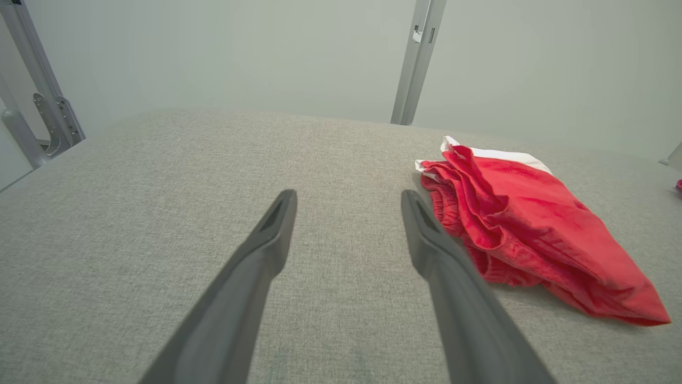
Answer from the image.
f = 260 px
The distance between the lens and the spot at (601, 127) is 79.8 cm.
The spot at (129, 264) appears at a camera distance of 18.6 cm.
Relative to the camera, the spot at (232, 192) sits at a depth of 25.7 cm.
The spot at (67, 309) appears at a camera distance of 15.9 cm.
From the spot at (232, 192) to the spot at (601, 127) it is 109.4 cm.
